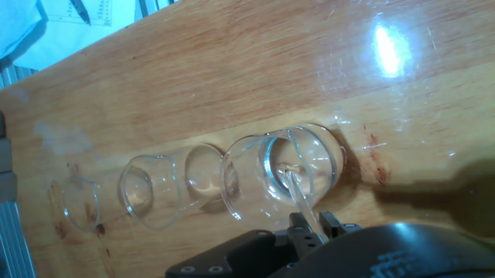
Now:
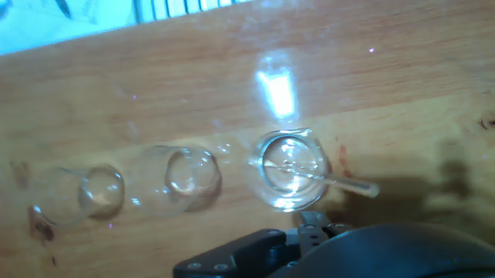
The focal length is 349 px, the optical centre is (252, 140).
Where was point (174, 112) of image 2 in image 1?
[185, 108]
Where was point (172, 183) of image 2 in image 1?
[191, 184]
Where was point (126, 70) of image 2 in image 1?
[139, 68]
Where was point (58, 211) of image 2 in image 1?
[105, 209]
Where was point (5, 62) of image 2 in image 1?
[50, 72]
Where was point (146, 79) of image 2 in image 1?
[157, 76]
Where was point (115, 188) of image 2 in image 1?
[146, 187]
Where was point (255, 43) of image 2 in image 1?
[257, 18]
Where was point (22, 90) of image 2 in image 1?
[65, 98]
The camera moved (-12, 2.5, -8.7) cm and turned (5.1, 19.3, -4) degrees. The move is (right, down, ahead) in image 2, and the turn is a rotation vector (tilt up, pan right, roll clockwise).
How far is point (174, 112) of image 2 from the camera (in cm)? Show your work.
In image 1: (185, 108)
Lens distortion: small
With the camera's turn undone = (185, 108) rotated by (-5.1, -19.3, 4) degrees = (52, 128)
Shift in x = 52 − 174 = -122 px
Pixels from centre = 52 − 252 = -200 px
Depth = (focal length × move right − pixels from centre × move ahead) ÷ shift = (349 × (-12) − (-200) × (-8.7)) ÷ (-122) = (-4188 − 1740) ÷ (-122) = -5928 ÷ (-122) = 48.6 cm
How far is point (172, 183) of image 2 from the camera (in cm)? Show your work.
In image 1: (191, 184)
Lens distortion: small
With the camera's turn undone = (191, 184) rotated by (-5.1, -19.3, 4) degrees = (50, 215)
Shift in x = 50 − 172 = -122 px
Pixels from centre = 50 − 252 = -202 px
Depth = (focal length × move right − pixels from centre × move ahead) ÷ shift = (349 × (-12) − (-202) × (-8.7)) ÷ (-122) = (-4188 − 1757.4) ÷ (-122) = -5945.4 ÷ (-122) = 48.7 cm
